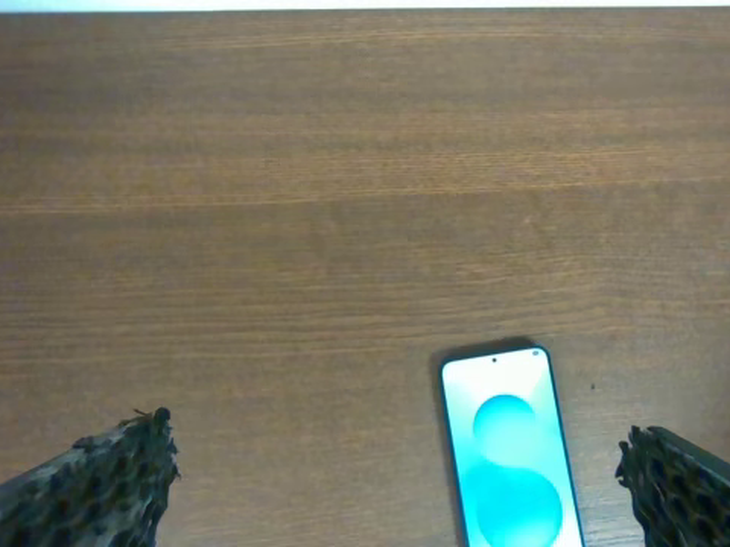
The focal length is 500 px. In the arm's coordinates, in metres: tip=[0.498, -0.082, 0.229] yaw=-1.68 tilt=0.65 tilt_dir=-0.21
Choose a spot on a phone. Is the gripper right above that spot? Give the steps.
Phone: at (517, 499)
Spot straight below the gripper: (377, 393)
Gap right in the image ≈ 0.091 m
Gap up in the image ≈ -0.066 m
Image right, in the arm's axes = (cos(yaw), sin(yaw)) = (cos(-1.68), sin(-1.68)) = (-0.109, -0.994)
Image up, in the arm's axes = (-sin(yaw), cos(yaw)) = (0.994, -0.109)
Move = gap right * image right + gap up * image up = 0.091 * (-0.109, -0.994) + (-0.066) * (0.994, -0.109) = (-0.076, -0.083) m
Goal = tip + move = (0.498, -0.082) + (-0.076, -0.083) = (0.422, -0.165) m
Distance to move = sqrt((-0.076)^2 + (-0.083)^2) = 0.113 m
Lined up (within 0.02 m)? 0.113 >= 0.02, so no
